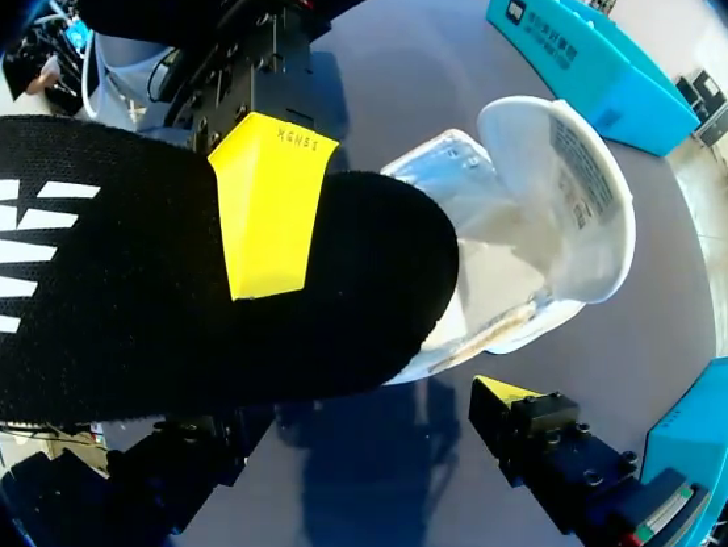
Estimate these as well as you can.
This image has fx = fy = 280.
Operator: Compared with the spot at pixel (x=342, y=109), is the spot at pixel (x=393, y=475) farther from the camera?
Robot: no
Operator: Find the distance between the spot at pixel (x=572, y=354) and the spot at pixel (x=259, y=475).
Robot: Around 28.8 cm, point to point.
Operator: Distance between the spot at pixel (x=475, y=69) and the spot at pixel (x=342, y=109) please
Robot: It comes to 20.8 cm.
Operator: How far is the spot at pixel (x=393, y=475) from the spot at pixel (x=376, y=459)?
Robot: About 2.0 cm, straight-line.
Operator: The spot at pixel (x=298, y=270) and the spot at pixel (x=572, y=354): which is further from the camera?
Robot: The spot at pixel (x=572, y=354) is deeper.
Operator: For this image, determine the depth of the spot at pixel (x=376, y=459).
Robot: That's 17.4 cm.
